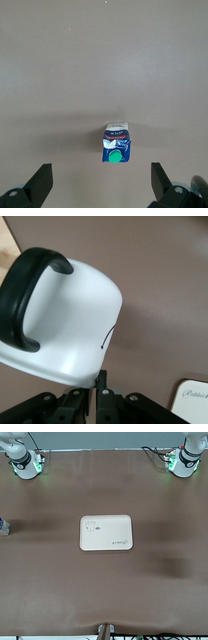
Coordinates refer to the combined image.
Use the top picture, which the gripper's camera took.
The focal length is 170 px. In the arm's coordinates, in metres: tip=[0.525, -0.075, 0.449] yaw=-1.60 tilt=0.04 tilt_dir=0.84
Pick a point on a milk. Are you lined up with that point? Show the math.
Milk: at (117, 148)
Going straight down, the gripper lands at: (112, 110)
Gap right in the picture ≈ 0.016 m
Gap up in the picture ≈ -0.074 m
Picture right, in the arm's axes = (cos(yaw), sin(yaw)) = (cos(-1.60), sin(-1.60)) = (-0.029, -1.000)
Picture up, in the arm's axes = (-sin(yaw), cos(yaw)) = (1.000, -0.029)
Move = gap right × picture right + gap up × picture up = 0.016 × (-0.029, -1.000) + (-0.074) × (1.000, -0.029) = (-0.074, -0.014) m
Target = tip + move = (0.525, -0.075) + (-0.074, -0.014) = (0.451, -0.089) m
Distance to move = √((-0.074)² + (-0.014)²) = 0.075 m
Lined up (within 0.02 m)? 0.075 ≥ 0.02, so no
